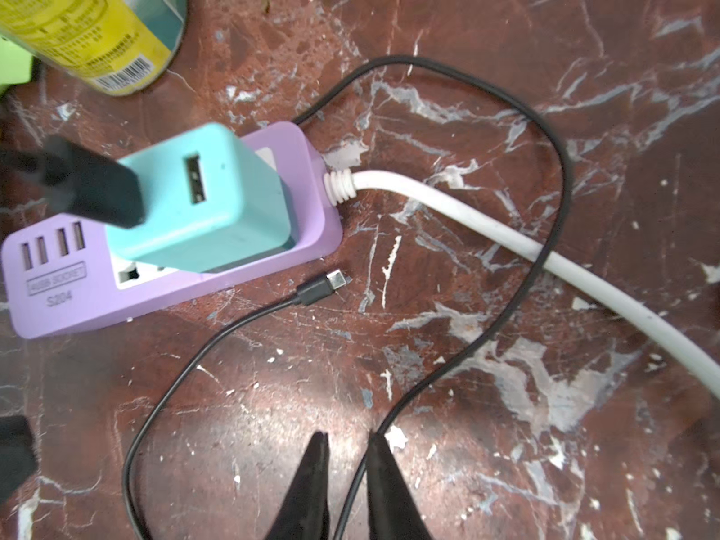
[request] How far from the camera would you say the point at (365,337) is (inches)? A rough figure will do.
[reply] I'd say 6 in.
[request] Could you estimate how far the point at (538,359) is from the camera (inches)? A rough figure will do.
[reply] About 5 in.
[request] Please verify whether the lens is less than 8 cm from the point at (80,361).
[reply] no
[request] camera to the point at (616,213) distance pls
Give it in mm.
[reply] Looks like 130 mm.
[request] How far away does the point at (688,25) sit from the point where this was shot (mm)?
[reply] Its depth is about 129 mm.
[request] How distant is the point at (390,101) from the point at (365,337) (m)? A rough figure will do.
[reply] About 0.10 m.
